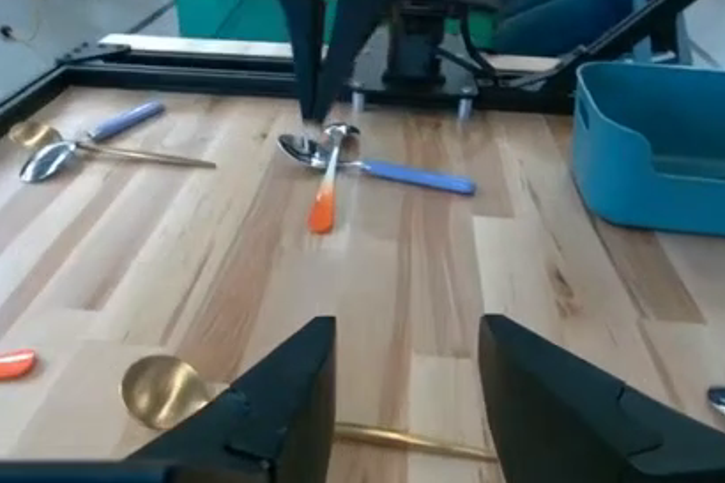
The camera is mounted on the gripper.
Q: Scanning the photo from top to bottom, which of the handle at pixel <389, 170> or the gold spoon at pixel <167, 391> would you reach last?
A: the gold spoon
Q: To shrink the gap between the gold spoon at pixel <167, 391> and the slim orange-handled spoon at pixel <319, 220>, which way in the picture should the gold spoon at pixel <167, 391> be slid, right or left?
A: right
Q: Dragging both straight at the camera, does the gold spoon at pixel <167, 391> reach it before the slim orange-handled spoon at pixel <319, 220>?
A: yes
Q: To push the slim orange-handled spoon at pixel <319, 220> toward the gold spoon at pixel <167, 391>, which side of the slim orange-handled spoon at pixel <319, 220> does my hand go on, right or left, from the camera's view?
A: right
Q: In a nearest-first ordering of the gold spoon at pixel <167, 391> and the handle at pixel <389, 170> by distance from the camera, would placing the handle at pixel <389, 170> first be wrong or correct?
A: wrong
